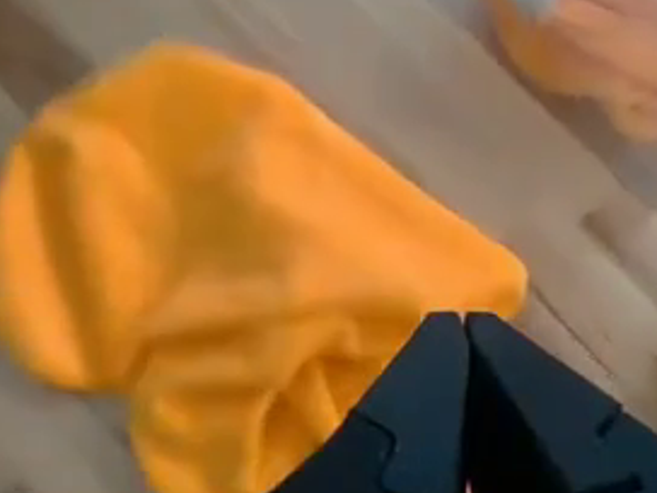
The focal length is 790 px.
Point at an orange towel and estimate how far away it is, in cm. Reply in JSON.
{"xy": [218, 262], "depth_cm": 35.4}
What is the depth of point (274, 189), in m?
0.362
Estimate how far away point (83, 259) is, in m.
0.352
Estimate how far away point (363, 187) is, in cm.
37.5
